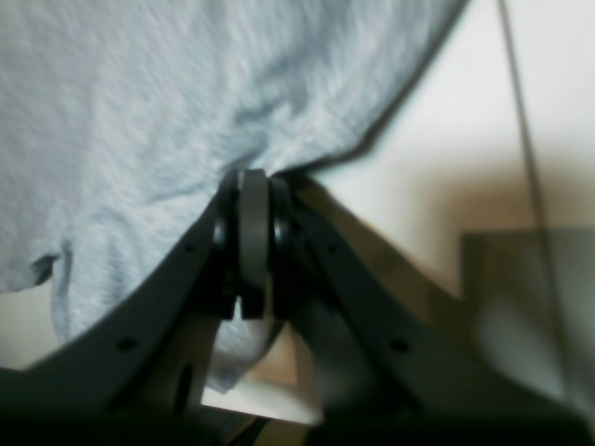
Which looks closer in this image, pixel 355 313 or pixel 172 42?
pixel 355 313

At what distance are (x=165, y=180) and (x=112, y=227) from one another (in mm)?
45

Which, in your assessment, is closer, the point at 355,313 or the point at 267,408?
the point at 355,313

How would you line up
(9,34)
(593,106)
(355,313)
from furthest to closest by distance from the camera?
(9,34) → (593,106) → (355,313)

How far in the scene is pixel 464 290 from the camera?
113 millimetres

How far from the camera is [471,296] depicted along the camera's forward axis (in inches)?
4.43

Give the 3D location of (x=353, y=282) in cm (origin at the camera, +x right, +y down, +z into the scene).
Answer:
(1.1, 1.2, 7.4)

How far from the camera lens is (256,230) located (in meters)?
0.088

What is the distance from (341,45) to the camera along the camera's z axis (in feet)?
0.359

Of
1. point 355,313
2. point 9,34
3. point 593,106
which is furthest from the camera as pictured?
point 9,34

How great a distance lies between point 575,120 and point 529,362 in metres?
0.069

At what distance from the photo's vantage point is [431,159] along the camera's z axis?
0.358 feet

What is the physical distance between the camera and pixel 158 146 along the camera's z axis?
0.468ft

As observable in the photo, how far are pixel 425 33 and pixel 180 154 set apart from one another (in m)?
0.091

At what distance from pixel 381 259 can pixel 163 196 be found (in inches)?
3.59

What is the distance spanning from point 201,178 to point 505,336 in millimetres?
113

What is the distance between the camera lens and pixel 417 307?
4.73 inches

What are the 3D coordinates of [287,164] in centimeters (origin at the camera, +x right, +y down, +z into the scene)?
(-0.4, -1.9, 11.5)

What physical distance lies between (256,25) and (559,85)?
8.8 cm

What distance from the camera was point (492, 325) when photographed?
0.112 metres

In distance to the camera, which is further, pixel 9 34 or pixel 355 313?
pixel 9 34

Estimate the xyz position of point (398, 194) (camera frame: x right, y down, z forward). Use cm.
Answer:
(3.2, -0.9, 11.6)

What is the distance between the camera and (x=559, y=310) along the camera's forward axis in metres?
0.104
